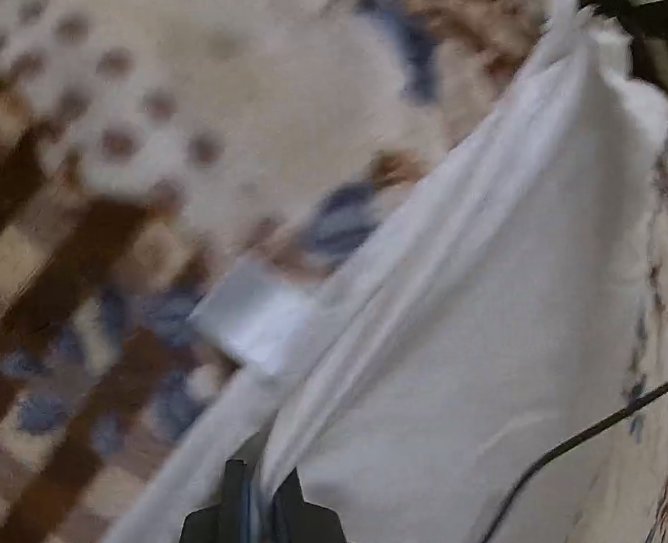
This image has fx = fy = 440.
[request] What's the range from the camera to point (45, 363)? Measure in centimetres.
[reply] 9.4 cm.
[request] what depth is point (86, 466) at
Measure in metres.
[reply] 0.097 m.
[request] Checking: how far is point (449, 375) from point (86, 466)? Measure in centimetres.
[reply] 12.8 cm.
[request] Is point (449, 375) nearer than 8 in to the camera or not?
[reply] Yes.
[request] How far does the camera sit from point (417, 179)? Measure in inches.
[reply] 6.2 in.
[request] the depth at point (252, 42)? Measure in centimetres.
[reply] 13.3 cm.
